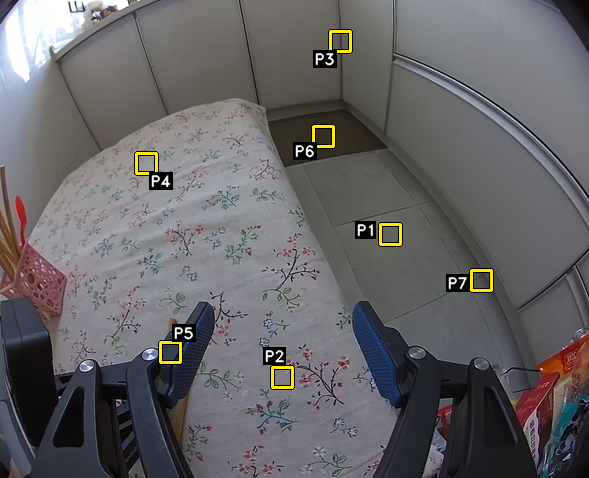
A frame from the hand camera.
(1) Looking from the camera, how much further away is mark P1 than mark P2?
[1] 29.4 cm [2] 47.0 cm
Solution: 2
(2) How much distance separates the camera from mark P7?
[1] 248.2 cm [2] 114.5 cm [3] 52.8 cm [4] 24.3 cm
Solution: 3
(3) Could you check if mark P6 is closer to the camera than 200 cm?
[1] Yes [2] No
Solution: 1
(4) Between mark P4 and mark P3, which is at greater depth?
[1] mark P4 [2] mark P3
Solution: 2
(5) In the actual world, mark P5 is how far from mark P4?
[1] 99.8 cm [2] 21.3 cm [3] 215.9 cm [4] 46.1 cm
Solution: 4
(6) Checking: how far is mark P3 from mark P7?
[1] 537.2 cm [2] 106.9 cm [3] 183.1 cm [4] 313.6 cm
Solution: 2
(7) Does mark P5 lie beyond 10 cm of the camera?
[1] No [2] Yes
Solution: 1
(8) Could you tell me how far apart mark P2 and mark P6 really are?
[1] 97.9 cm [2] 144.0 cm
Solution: 1
